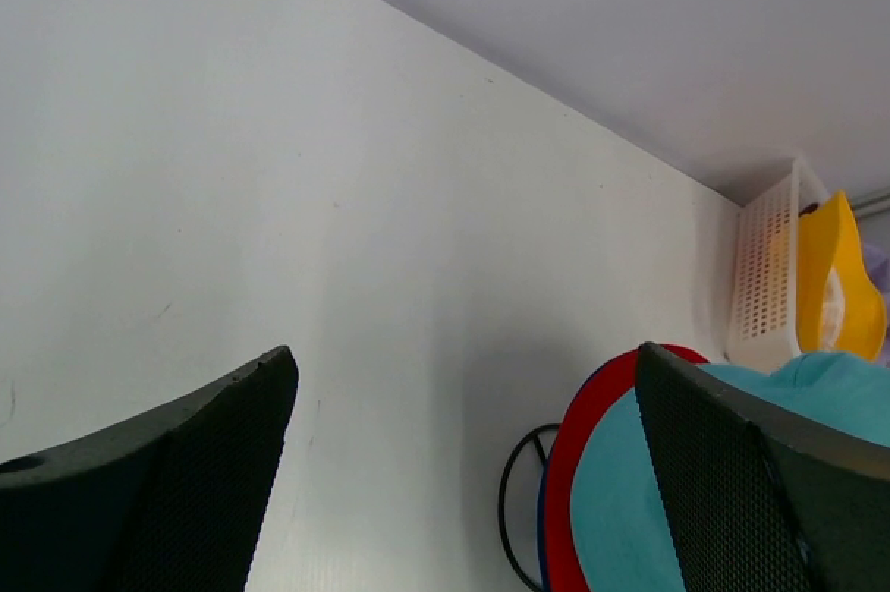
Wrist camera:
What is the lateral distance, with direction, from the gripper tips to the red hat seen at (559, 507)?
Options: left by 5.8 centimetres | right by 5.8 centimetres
right by 5.8 centimetres
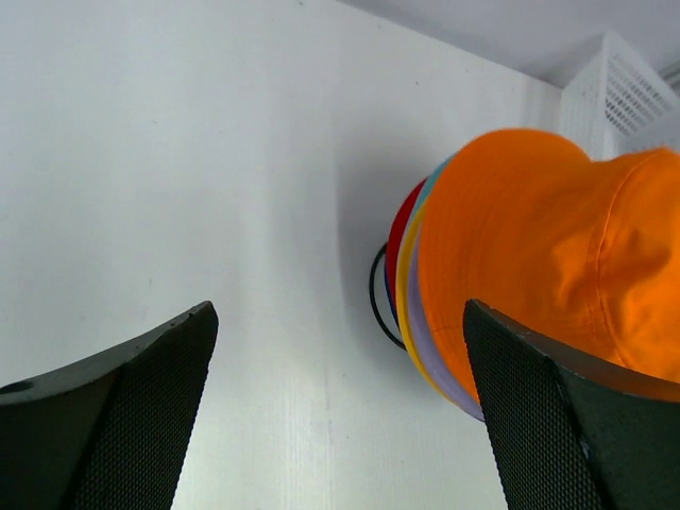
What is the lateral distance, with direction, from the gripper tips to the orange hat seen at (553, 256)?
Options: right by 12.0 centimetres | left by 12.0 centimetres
right by 12.0 centimetres
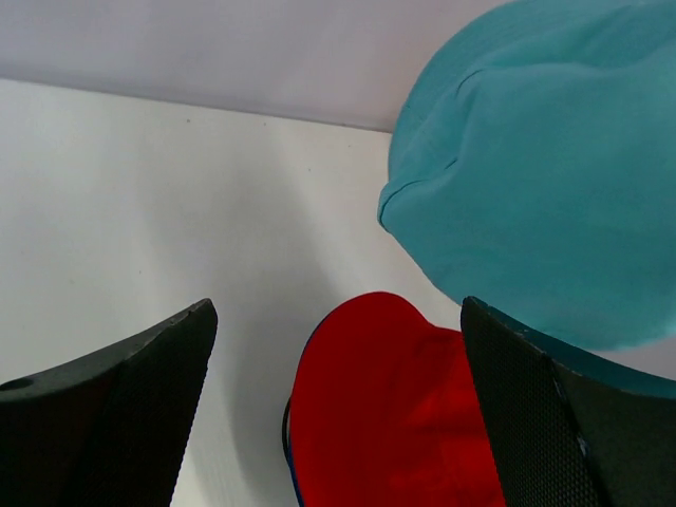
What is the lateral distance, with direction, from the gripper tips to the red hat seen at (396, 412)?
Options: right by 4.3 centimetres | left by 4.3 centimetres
right by 4.3 centimetres
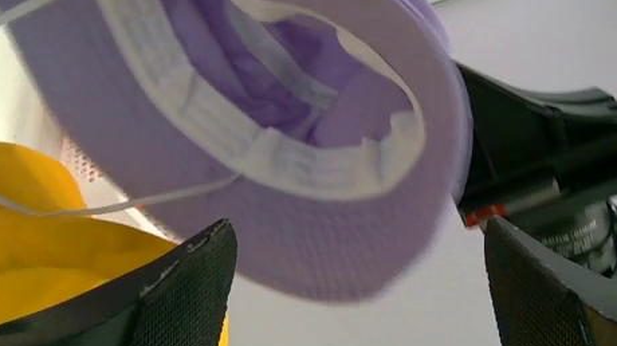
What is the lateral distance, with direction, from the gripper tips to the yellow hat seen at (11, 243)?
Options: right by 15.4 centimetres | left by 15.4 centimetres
left by 15.4 centimetres
